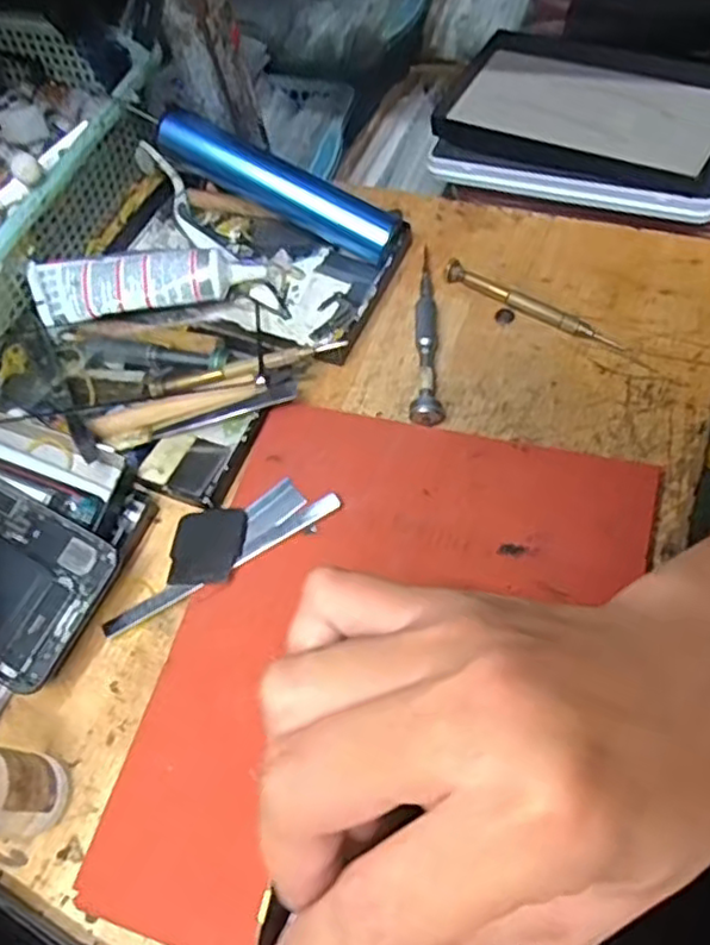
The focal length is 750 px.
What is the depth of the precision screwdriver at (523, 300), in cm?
42.5
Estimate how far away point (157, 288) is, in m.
0.43
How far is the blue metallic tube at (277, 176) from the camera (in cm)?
45.1
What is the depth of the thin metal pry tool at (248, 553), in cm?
36.9
